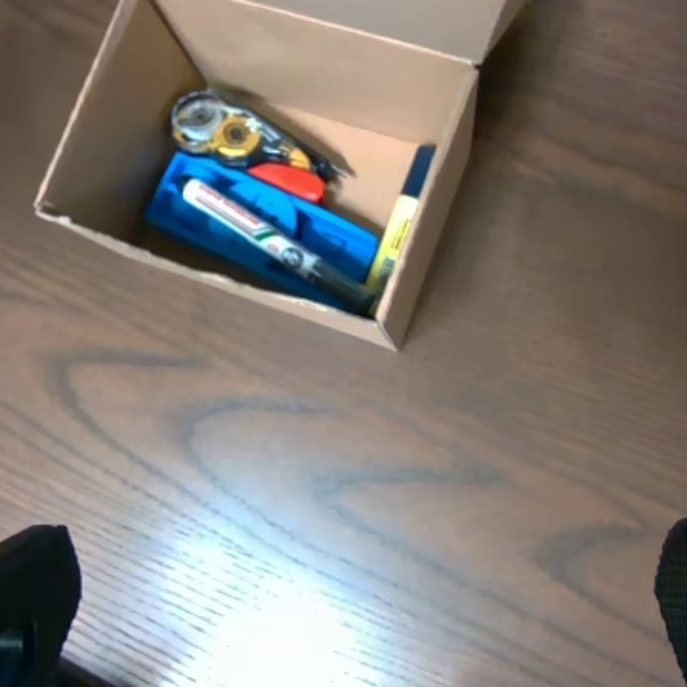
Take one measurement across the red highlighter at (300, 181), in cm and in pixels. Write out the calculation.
Real size ~ 4.3 cm
Edge pixels: (261, 164), (324, 192)
Size in pixels = sqrt((324 - 261)**2 + (192 - 164)**2) = 69 px
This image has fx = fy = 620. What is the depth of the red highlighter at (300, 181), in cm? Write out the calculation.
Distance = focal length * real size / size in pixels = 620 * 4.3 / 69 = 38.6 cm
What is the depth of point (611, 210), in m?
0.38
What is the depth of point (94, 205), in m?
0.35
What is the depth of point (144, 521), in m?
0.39
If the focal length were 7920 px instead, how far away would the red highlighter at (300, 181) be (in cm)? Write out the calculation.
Distance = focal length * real size / size in pixels = 7920 * 4.3 / 69 = 493.6 cm
